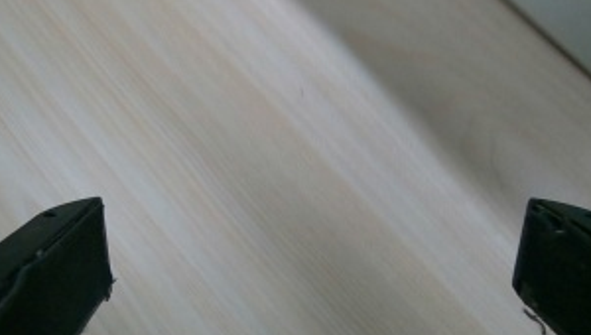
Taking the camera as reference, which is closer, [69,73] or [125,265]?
[125,265]

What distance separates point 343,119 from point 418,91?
39 millimetres

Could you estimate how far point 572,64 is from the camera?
21.2 cm

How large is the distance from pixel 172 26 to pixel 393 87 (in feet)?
0.386

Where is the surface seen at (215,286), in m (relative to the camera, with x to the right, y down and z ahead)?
(-0.037, 0.055, 0.195)

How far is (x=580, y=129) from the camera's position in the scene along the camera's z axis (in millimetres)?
206

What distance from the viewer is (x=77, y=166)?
20.9cm

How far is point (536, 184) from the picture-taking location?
0.660 feet

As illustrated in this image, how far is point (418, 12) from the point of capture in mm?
221

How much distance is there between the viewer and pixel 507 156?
0.204 meters

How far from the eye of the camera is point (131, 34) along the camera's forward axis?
0.734 ft

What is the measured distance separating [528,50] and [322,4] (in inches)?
4.07

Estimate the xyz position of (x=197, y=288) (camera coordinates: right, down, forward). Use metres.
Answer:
(-0.045, 0.057, 0.195)

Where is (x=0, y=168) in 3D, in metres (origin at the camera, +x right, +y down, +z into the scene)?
(-0.151, 0.000, 0.210)

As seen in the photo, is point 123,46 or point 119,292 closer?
point 119,292

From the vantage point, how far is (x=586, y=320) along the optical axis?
7.4 centimetres

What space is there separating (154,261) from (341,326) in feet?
0.301

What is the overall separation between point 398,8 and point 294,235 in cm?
12.5

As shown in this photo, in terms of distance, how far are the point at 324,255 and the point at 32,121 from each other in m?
0.164

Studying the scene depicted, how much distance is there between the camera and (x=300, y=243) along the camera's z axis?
198 mm
